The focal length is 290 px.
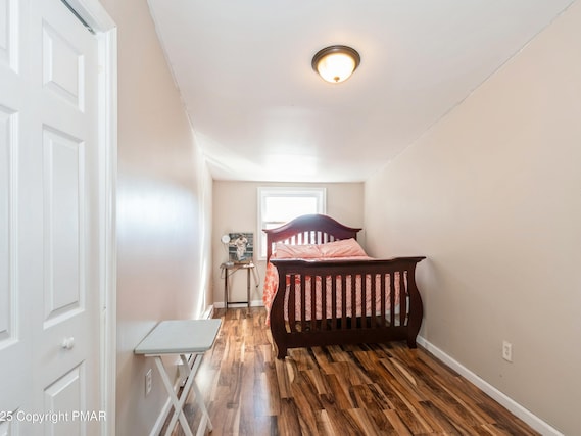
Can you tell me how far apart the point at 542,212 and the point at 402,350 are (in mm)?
1777

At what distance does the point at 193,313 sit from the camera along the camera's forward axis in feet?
9.18

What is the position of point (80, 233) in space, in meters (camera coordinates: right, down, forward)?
(-0.73, 0.05, 1.02)

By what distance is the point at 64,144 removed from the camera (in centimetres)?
95

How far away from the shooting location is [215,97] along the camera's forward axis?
2.38m

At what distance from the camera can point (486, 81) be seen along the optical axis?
6.72ft

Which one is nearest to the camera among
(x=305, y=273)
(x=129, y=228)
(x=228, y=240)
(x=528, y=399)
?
(x=129, y=228)

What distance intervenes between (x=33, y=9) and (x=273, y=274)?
2.90 metres

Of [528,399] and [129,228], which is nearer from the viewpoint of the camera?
[129,228]

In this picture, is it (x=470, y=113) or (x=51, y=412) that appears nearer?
(x=51, y=412)

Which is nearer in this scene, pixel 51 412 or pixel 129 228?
pixel 51 412

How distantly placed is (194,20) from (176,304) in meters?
1.86

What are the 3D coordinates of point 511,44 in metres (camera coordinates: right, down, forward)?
(1.41, -1.11, 1.77)

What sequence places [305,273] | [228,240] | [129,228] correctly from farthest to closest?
[228,240] > [305,273] > [129,228]

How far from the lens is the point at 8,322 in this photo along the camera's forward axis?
29.4 inches

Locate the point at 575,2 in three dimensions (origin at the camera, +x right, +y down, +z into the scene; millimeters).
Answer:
(1523, -1151, 1465)

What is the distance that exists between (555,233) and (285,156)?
269 cm

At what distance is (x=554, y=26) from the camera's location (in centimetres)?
158

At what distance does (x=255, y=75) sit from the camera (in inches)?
83.0

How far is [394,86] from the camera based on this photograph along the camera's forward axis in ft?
7.24

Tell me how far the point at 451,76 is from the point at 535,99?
58cm

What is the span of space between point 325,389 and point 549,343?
1.46 m

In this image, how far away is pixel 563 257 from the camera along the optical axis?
1.53 m
